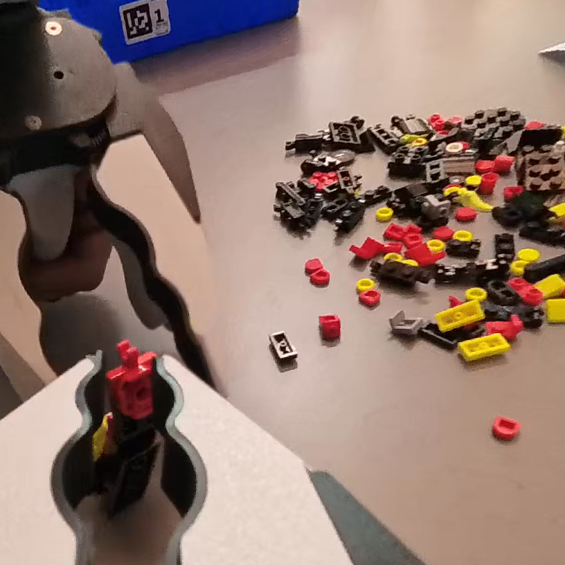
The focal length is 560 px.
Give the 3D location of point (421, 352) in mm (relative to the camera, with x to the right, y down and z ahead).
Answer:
(55, 33, 260)

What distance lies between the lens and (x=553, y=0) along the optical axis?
1.715 ft

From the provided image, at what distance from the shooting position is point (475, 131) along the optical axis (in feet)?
1.26

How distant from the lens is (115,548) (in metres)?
0.18

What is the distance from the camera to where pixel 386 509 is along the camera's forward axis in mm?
202

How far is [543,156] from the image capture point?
1.124ft

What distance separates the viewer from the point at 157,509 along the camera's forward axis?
0.20 m

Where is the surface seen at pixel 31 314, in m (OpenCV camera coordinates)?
(-0.081, 0.010, 0.169)

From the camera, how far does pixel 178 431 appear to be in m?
0.10

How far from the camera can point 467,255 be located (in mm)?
305

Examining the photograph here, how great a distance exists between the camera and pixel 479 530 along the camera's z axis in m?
0.20
